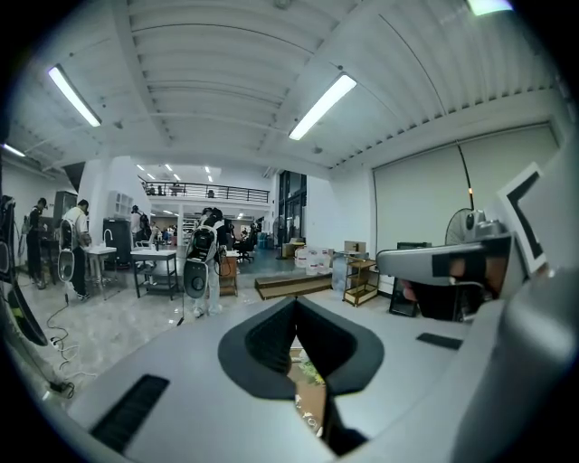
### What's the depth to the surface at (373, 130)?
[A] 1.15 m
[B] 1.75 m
B

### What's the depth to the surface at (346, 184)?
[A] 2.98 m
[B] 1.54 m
A

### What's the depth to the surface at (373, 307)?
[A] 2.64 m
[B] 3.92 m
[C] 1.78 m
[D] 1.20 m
C

